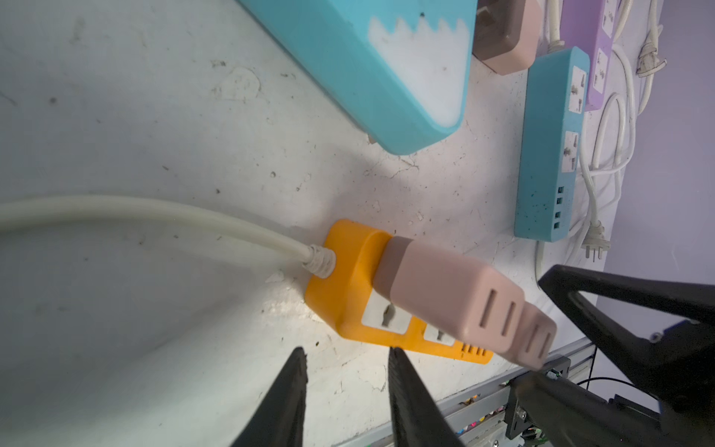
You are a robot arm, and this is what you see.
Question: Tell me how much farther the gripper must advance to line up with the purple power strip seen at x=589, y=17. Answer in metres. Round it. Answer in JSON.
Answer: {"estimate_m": 0.23}

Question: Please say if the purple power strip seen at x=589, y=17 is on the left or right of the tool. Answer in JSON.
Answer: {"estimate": "right"}

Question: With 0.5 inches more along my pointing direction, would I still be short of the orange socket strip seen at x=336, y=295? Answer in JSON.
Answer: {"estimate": true}

